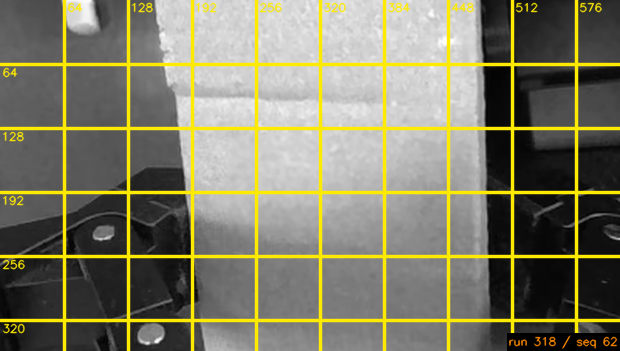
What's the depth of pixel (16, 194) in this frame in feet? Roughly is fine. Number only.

5

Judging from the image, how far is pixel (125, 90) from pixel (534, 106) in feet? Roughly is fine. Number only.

4

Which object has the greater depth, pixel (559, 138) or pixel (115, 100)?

pixel (115, 100)

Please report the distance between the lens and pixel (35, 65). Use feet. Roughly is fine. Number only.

5

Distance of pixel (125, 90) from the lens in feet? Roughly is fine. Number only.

4

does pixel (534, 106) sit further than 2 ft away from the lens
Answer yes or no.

no

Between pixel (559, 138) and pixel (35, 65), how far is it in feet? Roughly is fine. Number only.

4

